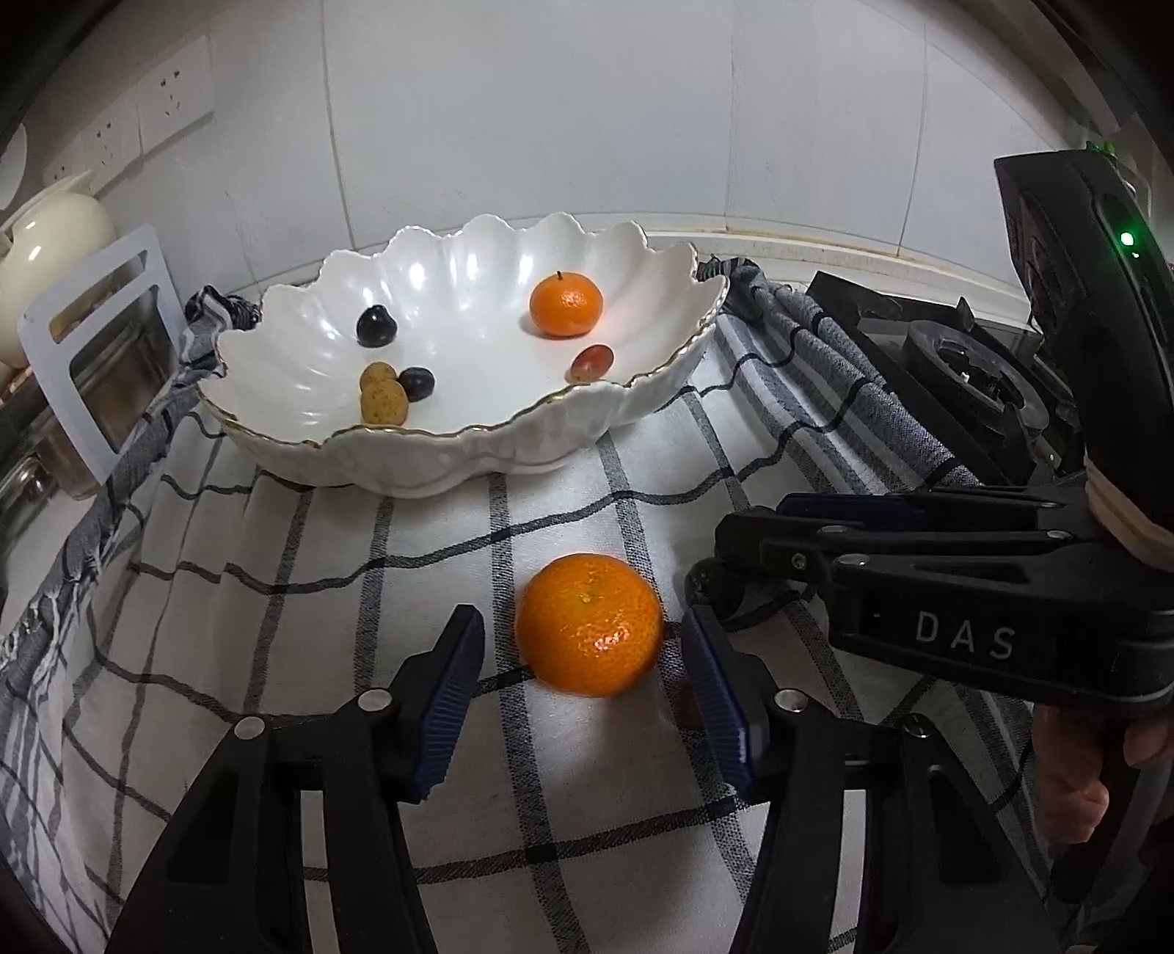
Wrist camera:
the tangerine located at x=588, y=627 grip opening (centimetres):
4.3
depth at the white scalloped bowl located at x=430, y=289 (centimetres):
30.2
